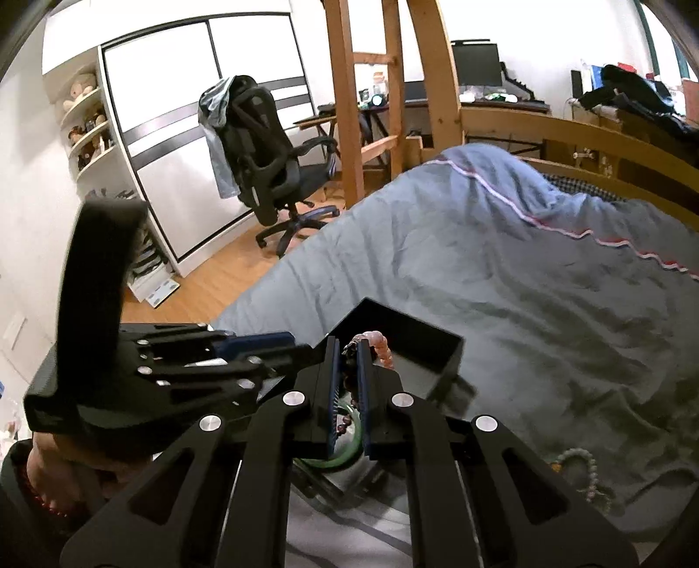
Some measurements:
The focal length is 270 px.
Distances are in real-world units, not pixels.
dist the point at (268, 492) to the point at (358, 510)? Round it.

20cm.

Estimate the distance that separates the point at (498, 256) and the point at (122, 238). Round it.

41cm.

Which of the two, the point at (178, 202) or the point at (498, 256), is further from the camera?

The point at (178, 202).

